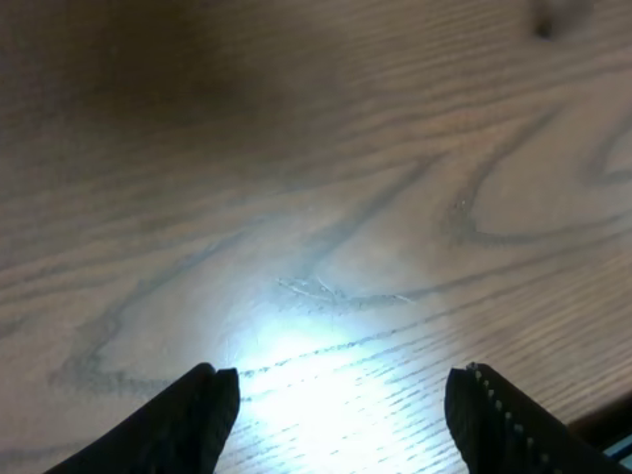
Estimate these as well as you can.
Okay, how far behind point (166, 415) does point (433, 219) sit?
0.166m
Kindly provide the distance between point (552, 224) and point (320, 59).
0.167m
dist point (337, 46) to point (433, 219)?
0.104m
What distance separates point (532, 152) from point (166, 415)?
0.243m
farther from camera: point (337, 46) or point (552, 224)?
point (552, 224)
